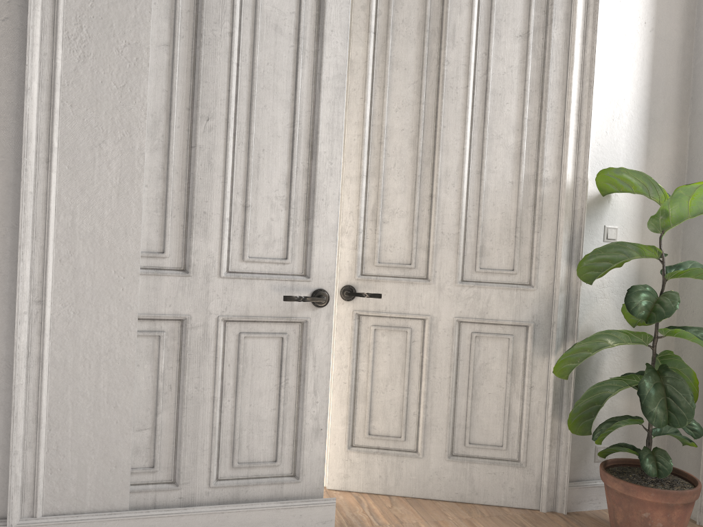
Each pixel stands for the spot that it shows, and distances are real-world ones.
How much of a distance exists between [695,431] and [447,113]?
1.75 meters

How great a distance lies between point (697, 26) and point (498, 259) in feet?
5.09

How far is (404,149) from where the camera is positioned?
298 cm

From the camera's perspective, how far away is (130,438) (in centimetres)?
236

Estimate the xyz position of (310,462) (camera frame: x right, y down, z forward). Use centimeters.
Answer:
(-17, 82, 259)

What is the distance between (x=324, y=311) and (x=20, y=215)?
1.20 metres

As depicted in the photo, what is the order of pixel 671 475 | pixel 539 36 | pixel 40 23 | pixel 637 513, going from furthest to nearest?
pixel 539 36 → pixel 671 475 → pixel 637 513 → pixel 40 23

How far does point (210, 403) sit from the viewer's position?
8.07 feet

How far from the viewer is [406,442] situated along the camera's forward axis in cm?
300

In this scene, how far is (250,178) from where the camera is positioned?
8.14 feet

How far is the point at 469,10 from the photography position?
2.91m

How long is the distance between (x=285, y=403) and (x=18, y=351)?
1034mm

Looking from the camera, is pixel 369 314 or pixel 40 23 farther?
pixel 369 314

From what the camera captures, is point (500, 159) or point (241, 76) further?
point (500, 159)

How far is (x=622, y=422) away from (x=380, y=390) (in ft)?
3.59

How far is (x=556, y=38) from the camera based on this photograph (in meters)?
2.87

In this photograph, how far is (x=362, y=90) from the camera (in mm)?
2975

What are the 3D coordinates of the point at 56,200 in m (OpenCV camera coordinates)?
(-1.09, -0.25, 2.25)

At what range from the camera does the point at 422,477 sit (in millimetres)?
2977

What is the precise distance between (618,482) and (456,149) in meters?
1.63

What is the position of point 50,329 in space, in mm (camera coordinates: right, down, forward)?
(-1117, 224, 2260)

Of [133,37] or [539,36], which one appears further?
[539,36]

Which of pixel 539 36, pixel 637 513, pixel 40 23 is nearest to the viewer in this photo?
pixel 40 23
